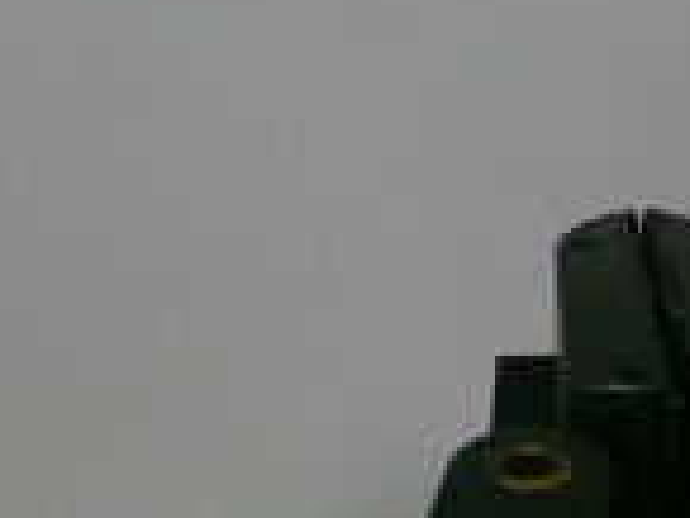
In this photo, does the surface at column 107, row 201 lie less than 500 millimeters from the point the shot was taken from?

Yes

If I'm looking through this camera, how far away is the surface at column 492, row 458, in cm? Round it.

7 centimeters

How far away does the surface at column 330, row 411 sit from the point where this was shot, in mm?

174 millimeters

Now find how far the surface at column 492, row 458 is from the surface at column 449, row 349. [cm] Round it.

10 centimeters

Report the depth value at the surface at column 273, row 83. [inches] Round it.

9 inches

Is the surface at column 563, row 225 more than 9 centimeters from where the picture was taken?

Yes

